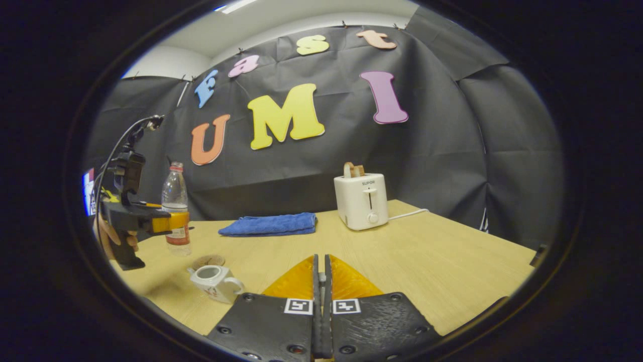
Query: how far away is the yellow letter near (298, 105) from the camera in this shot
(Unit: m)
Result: approximately 0.643 m
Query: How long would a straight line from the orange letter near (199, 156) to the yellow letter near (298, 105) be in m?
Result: approximately 0.665 m
